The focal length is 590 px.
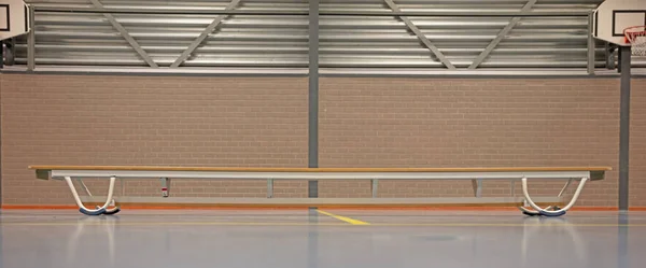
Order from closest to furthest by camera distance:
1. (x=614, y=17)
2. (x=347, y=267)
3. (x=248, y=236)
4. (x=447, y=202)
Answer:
(x=347, y=267) < (x=248, y=236) < (x=447, y=202) < (x=614, y=17)

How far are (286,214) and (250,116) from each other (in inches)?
93.0

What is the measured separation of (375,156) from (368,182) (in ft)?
1.65

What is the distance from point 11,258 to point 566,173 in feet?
22.2

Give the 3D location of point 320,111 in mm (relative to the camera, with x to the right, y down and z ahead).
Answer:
(-49, -411, 10734)

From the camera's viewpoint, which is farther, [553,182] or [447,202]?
[553,182]

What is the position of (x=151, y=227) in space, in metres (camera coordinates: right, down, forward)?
(-2.02, 1.10, 6.93)

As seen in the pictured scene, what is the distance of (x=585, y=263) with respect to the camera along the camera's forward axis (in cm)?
450

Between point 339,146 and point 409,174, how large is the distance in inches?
110

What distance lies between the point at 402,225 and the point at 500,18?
5436mm

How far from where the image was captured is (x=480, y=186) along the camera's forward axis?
27.5ft

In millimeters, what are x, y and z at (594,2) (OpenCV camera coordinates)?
(5064, -2447, 10992)

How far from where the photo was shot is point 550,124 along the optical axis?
35.5 feet

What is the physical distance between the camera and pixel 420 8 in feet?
36.3

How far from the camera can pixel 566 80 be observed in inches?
425

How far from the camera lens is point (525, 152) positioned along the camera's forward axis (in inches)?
426

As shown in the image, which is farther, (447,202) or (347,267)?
(447,202)

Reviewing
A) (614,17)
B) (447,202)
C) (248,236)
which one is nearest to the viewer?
(248,236)

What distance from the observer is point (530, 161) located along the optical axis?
10.8 meters

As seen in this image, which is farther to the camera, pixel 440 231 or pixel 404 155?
pixel 404 155

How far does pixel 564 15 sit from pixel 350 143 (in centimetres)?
461

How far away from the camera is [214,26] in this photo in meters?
10.8

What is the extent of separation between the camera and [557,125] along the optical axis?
426 inches
